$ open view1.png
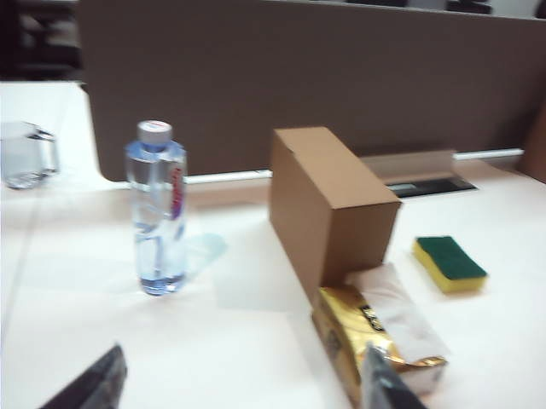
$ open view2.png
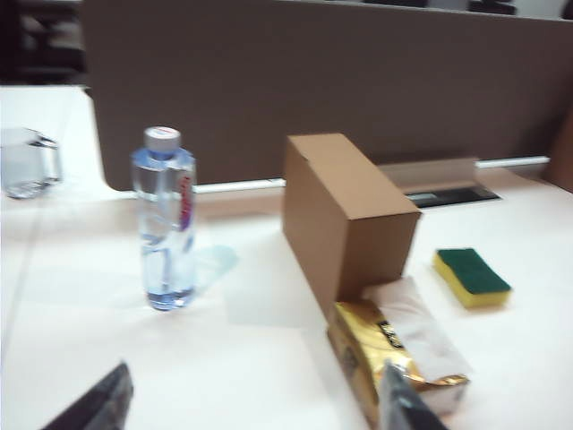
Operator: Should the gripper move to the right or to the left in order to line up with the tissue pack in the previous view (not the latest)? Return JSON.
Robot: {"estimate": "right"}
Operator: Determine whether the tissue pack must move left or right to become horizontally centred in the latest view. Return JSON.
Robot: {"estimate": "left"}
